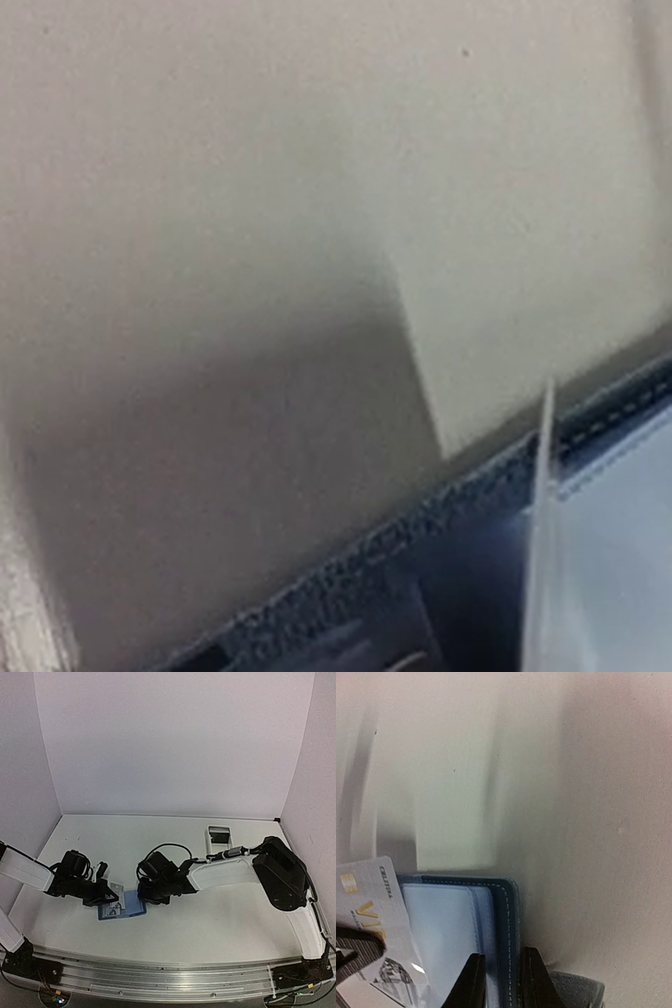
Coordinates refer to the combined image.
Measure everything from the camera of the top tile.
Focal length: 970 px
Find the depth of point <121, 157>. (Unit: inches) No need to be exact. 4
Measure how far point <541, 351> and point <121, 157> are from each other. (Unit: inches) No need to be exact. 2
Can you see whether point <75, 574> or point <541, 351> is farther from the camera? point <541, 351>
